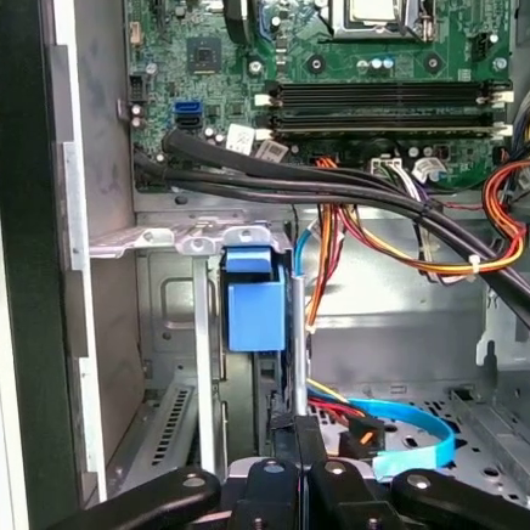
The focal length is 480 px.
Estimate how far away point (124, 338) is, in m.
0.294
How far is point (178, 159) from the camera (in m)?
0.308
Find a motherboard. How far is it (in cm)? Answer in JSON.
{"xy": [356, 55], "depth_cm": 30.6}
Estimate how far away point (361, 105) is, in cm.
30.3
